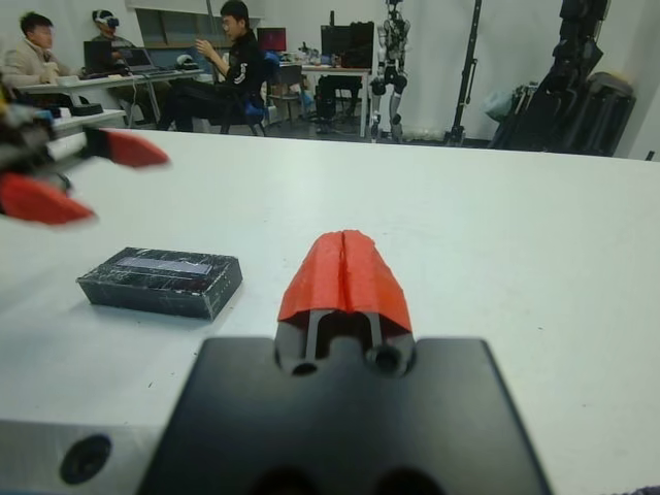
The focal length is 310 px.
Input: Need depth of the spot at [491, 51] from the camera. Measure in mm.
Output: 2741 mm, roughly.
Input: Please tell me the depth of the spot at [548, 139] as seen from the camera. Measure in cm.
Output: The camera is 162.4 cm from the spot at [548, 139].
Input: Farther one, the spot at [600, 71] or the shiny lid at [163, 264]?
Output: I think the spot at [600, 71].
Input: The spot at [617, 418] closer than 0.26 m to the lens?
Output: Yep.
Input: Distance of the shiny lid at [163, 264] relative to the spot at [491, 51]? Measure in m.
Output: I get 3.493 m.
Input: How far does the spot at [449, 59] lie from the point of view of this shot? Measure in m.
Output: I'd estimate 2.877 m.
